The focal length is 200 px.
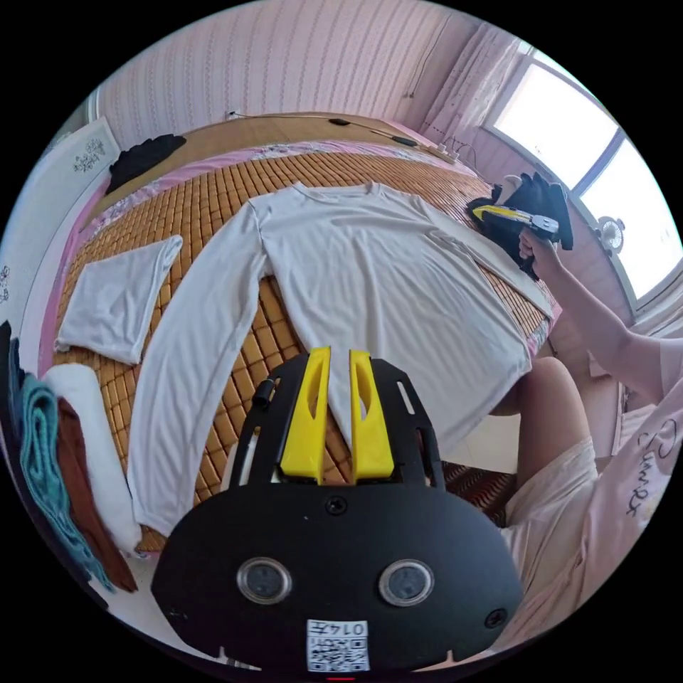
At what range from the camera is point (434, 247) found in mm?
401

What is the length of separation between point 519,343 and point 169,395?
677mm

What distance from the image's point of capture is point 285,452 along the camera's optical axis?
0.212 ft

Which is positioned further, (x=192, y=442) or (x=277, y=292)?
(x=277, y=292)

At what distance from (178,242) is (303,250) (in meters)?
0.25

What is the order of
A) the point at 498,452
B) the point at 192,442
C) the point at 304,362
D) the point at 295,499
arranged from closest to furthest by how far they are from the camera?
the point at 295,499, the point at 304,362, the point at 192,442, the point at 498,452

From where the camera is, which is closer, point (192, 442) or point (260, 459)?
point (260, 459)

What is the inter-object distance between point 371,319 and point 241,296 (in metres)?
0.20

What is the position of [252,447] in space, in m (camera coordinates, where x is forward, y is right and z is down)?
(0.065, -0.034, 0.037)

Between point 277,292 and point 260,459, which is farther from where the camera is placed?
point 277,292

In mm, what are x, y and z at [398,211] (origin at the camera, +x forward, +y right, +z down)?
(424, 134, -342)

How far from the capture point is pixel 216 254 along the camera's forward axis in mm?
283

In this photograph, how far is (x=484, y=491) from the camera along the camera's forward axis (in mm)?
343

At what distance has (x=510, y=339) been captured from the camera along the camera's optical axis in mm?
363

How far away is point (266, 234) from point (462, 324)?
0.40 m

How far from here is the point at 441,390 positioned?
0.29 meters

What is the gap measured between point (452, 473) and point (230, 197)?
95.8cm

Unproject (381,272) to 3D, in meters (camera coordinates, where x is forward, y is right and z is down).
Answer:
(0.336, 0.065, -0.134)

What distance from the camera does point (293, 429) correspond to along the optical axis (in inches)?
2.85

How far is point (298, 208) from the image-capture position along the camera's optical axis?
0.35 meters

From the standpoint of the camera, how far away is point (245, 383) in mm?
239

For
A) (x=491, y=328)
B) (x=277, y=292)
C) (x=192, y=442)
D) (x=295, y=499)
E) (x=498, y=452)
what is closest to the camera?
(x=295, y=499)

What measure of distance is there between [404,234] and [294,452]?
18.47 inches
